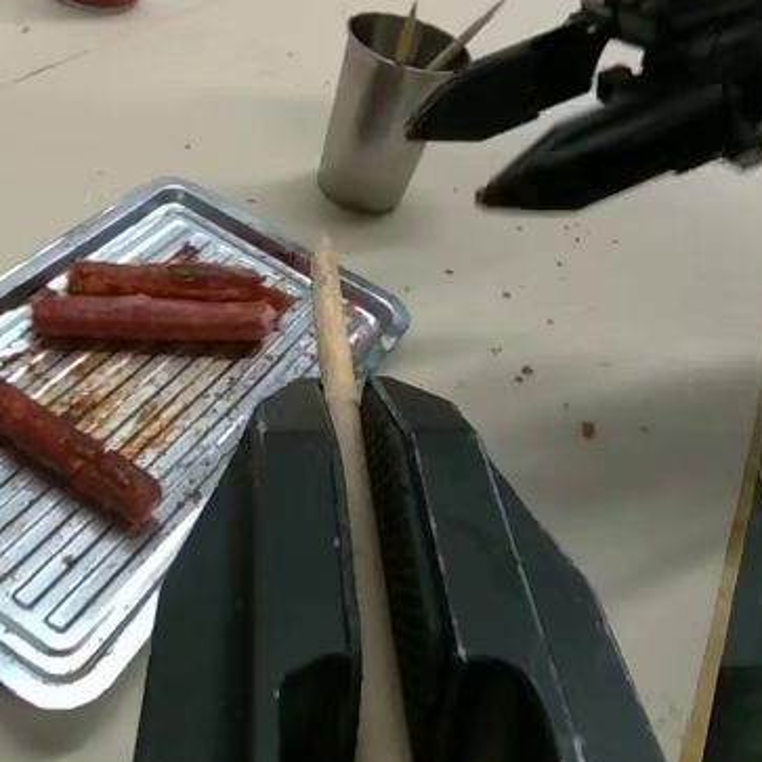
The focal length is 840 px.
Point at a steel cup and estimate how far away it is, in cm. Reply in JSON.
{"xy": [376, 112], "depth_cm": 39.4}
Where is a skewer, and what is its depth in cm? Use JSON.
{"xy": [332, 320], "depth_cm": 12.6}
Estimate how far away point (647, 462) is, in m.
0.349
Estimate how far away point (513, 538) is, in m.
0.069
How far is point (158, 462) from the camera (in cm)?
28.9
